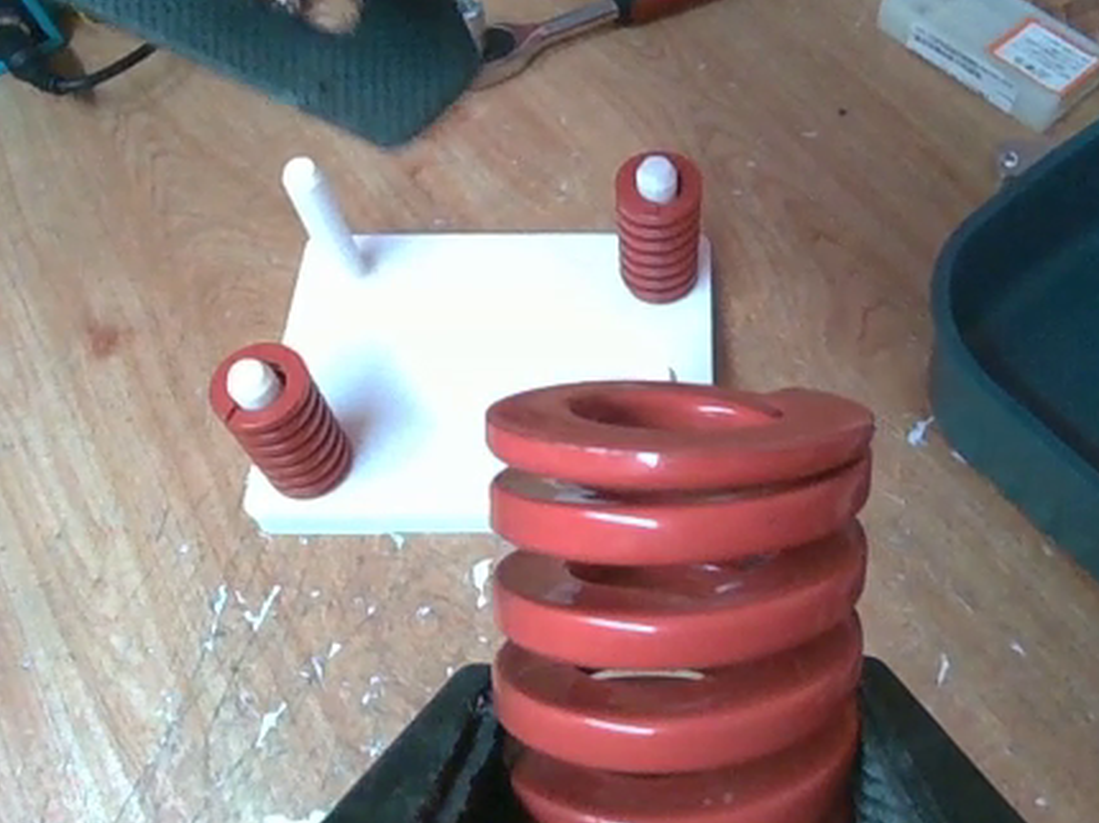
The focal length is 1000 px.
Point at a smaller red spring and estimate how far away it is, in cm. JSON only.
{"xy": [295, 435], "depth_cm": 30.5}
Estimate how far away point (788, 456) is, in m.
0.065
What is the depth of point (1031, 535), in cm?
34.2
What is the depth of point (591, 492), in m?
0.066
